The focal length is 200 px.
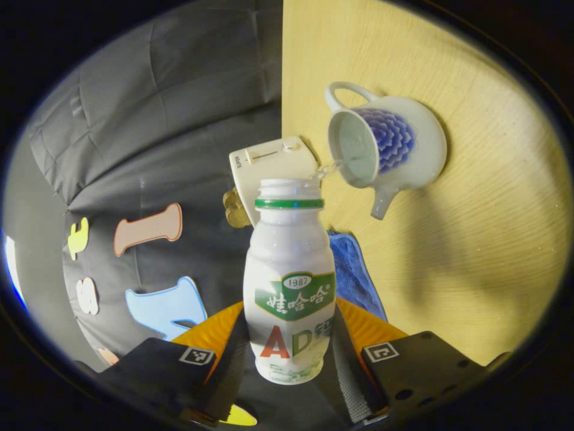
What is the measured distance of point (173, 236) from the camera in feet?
1.715

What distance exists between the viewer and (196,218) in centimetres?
55.5

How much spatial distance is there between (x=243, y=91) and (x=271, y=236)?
2.152ft

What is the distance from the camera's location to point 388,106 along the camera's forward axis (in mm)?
102

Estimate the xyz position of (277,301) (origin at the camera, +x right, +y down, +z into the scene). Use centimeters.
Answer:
(-0.5, 5.1, 9.1)

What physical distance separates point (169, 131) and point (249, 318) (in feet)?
2.425

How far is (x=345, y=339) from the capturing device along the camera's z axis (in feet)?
0.258

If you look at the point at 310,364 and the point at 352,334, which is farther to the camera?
the point at 310,364

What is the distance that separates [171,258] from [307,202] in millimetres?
546

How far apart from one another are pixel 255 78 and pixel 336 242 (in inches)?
24.26

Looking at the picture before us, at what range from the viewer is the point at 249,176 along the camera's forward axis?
347mm

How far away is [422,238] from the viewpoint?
0.166m

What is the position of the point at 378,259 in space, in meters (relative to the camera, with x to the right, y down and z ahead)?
(0.144, 0.078, 0.275)

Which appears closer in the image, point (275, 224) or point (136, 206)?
point (275, 224)

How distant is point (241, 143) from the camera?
653 mm

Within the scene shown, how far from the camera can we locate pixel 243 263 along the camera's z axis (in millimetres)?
502

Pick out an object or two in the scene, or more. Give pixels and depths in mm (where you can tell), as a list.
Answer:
- white teapot (385, 143): 98 mm
- white toaster (271, 167): 355 mm
- blue cloth (352, 269): 335 mm
- white water bottle (289, 281)

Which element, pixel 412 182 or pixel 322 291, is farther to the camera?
pixel 412 182
